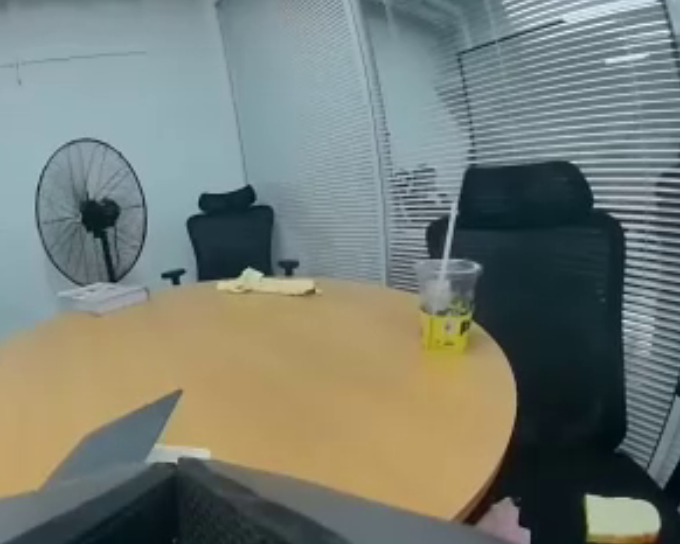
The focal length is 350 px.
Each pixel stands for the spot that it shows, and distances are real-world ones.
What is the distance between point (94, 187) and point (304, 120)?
1161 millimetres

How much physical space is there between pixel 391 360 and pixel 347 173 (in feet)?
3.902

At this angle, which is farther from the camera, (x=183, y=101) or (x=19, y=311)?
(x=183, y=101)

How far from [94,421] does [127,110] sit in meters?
2.177

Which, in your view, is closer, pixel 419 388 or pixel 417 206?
pixel 419 388

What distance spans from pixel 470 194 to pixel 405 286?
585mm

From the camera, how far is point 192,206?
2.126 metres

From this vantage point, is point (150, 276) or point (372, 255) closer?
point (372, 255)

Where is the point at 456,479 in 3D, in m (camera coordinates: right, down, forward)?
(0.110, 0.171, 0.294)

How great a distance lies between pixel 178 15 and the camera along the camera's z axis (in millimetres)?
1989

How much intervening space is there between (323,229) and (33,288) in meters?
1.734

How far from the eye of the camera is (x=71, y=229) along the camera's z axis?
4.790 feet

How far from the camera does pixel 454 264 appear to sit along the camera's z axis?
0.552 metres

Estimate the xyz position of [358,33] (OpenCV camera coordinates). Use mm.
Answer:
(139, -938, 1338)

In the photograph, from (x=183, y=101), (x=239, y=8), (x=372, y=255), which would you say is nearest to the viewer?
(x=372, y=255)

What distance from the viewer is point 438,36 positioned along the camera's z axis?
3.869 ft

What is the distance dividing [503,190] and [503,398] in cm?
68.4

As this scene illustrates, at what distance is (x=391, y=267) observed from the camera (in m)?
1.527

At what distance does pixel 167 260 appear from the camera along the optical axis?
205.1 centimetres

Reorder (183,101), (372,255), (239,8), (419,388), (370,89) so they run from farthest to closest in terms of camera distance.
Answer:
(183,101) → (239,8) → (372,255) → (370,89) → (419,388)

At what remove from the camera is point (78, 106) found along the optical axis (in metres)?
1.620

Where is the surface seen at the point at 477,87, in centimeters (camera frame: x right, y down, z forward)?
(47.3, -57.1, 113.4)

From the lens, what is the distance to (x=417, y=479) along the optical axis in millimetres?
293
